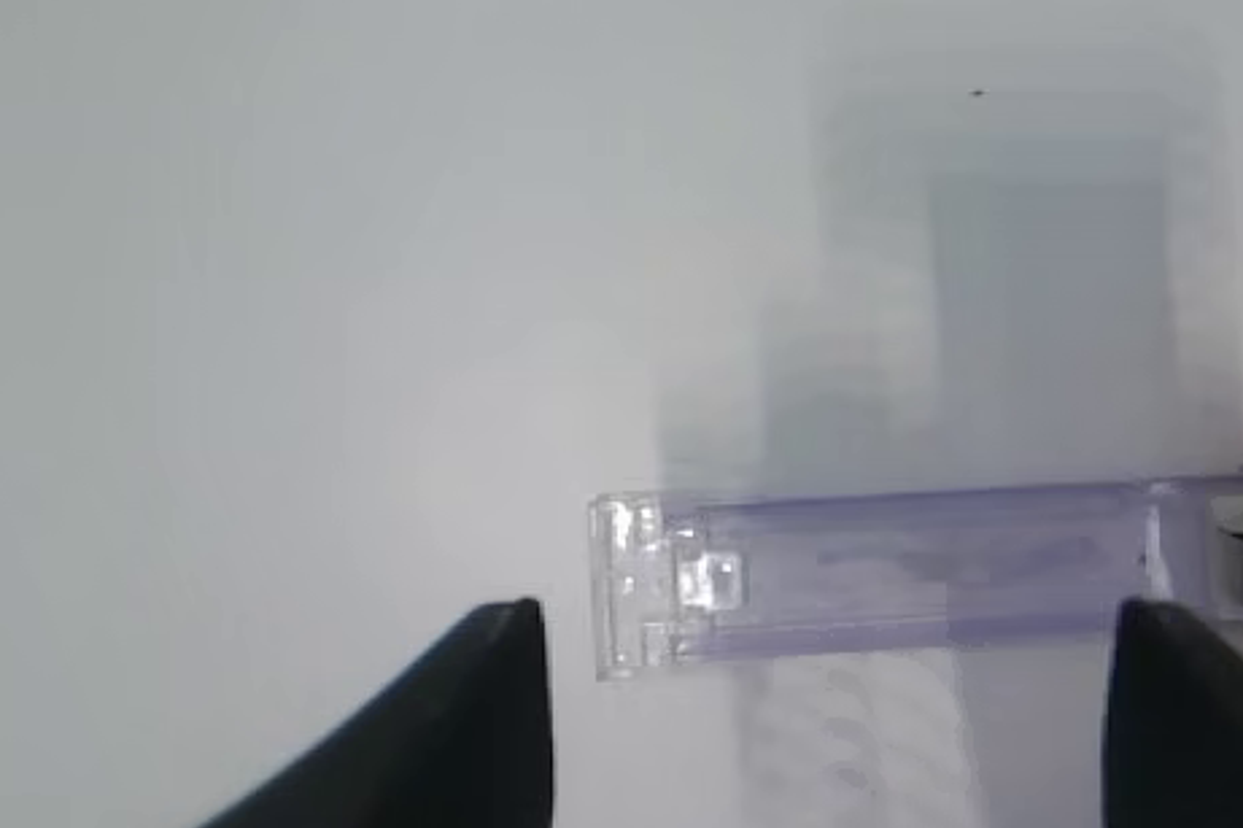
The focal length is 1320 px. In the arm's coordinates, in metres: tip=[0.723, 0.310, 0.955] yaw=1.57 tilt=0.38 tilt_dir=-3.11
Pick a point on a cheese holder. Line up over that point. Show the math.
Cheese holder: at (899, 573)
Going straight down, the gripper lands at: (826, 481)
Error right in the image ≈ 0.016 m
Error up in the image ≈ -0.020 m
Image right, in the arm's axes = (cos(yaw), sin(yaw)) = (cos(1.57), sin(1.57)) = (0.001, 1.000)
Image up, in the arm's axes = (-sin(yaw), cos(yaw)) = (-1.000, 0.001)
Move = error right × image right + error up × image up = 0.016 × (0.001, 1.000) + (-0.020) × (-1.000, 0.001) = (0.020, 0.016) m
Goal = tip + move = (0.723, 0.310) + (0.020, 0.016) = (0.743, 0.326) m
Length of the move = √(0.020² + 0.016²) = 0.026 m
Lined up to begin with (within 0.02 m)? 0.026 ≥ 0.02, so no
